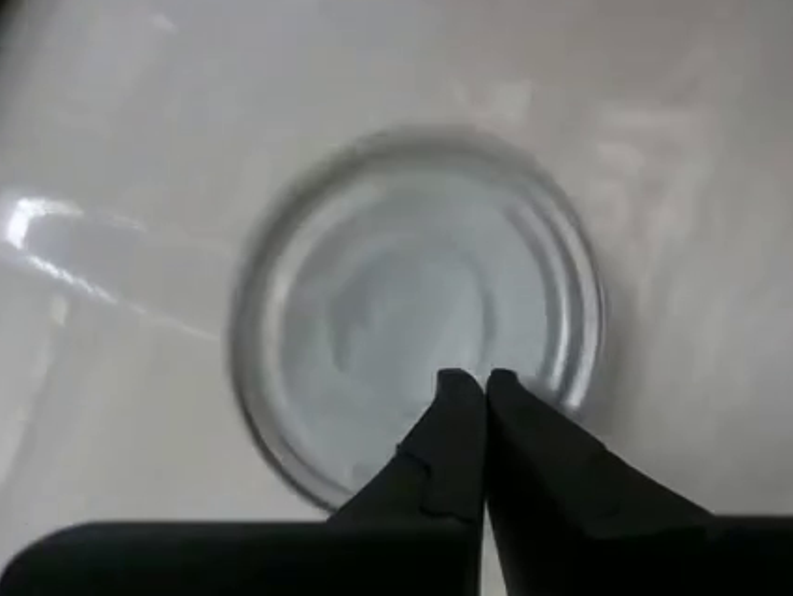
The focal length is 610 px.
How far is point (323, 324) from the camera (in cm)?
17.6
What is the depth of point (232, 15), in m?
0.221
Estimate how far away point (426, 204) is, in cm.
17.3
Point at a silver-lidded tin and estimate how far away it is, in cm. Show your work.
Location: (417, 312)
Endpoints: (232, 370), (582, 230)
Apparent span = √((582 - 232)² + (370 - 230)²) = 377 px
Physical span ≈ 10.8 cm
Distance from the camera = focal length × physical span / apparent span = 610 × 10.8 / 377 = 17.5 cm
